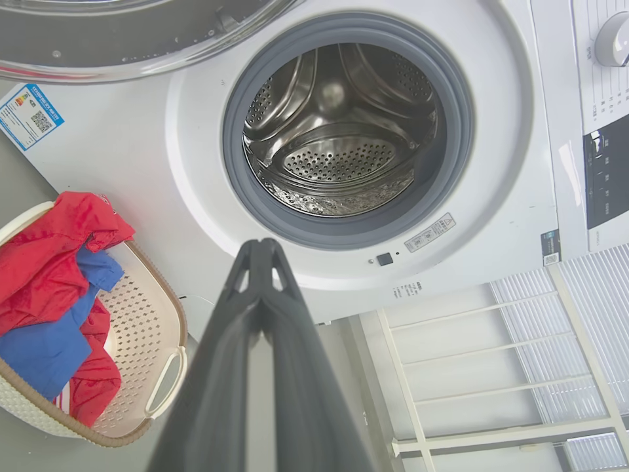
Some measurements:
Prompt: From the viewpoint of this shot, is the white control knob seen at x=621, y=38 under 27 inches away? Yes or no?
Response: yes

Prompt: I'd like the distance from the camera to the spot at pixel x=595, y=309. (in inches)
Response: I'd estimate 59.4 inches.

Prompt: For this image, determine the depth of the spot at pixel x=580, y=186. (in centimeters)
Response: About 48.4 centimeters from the camera.

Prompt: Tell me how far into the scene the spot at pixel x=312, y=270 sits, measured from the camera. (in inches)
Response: About 23.3 inches from the camera.

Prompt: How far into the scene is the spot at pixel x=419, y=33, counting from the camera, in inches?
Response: Somewhere near 15.2 inches.

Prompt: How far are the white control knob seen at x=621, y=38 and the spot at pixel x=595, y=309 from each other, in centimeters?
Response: approx 154.0 centimeters

